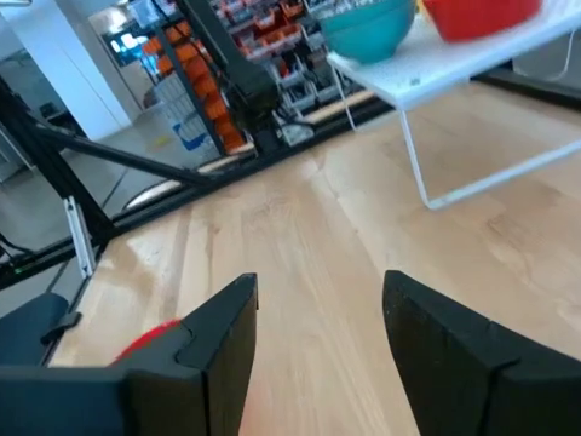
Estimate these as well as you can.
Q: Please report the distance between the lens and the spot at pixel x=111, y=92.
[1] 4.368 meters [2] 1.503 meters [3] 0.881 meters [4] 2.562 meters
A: 1
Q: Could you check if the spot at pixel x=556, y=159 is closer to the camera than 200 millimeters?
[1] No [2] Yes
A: 1
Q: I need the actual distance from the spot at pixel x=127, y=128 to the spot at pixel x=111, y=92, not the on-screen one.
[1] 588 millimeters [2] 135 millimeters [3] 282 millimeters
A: 1
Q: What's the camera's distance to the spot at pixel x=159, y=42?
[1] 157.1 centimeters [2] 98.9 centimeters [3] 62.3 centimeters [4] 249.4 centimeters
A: 4
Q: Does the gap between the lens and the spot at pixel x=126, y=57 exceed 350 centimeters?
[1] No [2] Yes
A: 2
